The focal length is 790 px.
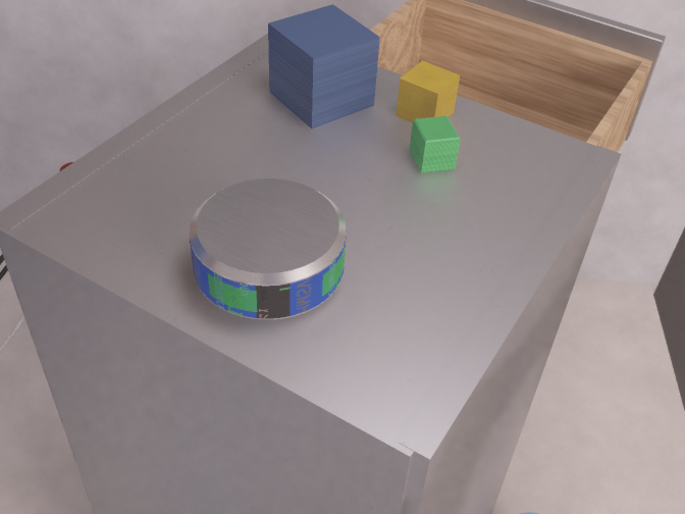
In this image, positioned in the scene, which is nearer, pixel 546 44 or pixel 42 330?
pixel 42 330

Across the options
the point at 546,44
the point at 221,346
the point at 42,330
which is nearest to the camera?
the point at 221,346

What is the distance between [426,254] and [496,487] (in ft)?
1.408

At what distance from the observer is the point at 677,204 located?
111.7 centimetres

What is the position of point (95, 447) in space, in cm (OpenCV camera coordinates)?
(-18.7, 14.4, 59.9)

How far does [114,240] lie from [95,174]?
0.065m

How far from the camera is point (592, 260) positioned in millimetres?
1205

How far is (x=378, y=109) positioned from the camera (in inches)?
22.62

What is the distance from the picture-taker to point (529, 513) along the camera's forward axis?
85.5cm

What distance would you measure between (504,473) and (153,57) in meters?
0.670

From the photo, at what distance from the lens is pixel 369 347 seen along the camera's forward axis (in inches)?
16.31

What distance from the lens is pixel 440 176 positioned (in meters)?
0.521

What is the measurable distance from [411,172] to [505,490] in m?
0.575

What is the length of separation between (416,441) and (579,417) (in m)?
0.735

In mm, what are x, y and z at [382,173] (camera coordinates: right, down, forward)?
(27, -55, 520)

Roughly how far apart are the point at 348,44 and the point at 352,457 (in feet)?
0.910

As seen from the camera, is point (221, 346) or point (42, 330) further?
point (42, 330)

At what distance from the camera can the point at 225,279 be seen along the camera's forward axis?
0.405 metres

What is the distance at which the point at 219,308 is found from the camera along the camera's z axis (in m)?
0.429

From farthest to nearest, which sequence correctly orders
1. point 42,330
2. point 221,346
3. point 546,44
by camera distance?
1. point 546,44
2. point 42,330
3. point 221,346

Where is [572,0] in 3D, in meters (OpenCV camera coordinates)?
(0.270, -0.301, 0.924)

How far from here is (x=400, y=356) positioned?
1.347ft
